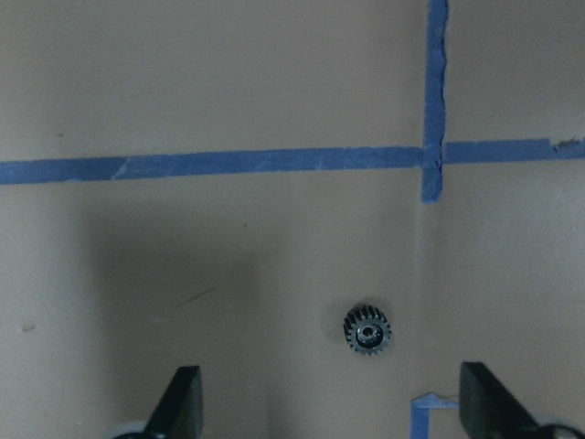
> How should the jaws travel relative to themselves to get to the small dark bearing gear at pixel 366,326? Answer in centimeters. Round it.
2 centimetres to the right, then 0 centimetres up, then 5 centimetres forward
